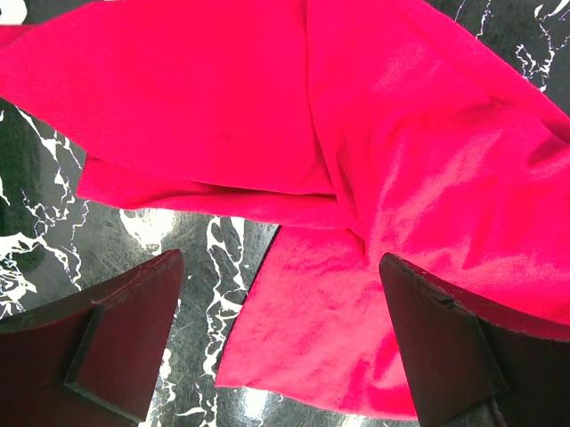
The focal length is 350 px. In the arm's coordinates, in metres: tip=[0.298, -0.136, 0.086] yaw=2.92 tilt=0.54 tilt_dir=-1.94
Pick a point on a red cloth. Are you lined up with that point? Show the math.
Red cloth: pixel (359, 124)
Spot straight below the gripper: (273, 215)
Error right in the image: about 0.046 m
Error up in the image: about 0.054 m
Image right, in the arm's axes = (cos(yaw), sin(yaw)) = (cos(2.92), sin(2.92)) = (-0.976, 0.220)
Image up, in the arm's axes = (-sin(yaw), cos(yaw)) = (-0.220, -0.976)
Move = error right * image right + error up * image up = 0.046 * (-0.976, 0.220) + 0.054 * (-0.220, -0.976) = (-0.057, -0.043) m
Goal = tip + move = (0.298, -0.136) + (-0.057, -0.043) = (0.241, -0.179) m
Length of the move = sqrt((-0.057)^2 + (-0.043)^2) = 0.071 m
Lined up (within 0.02 m)? 0.071 >= 0.02, so no
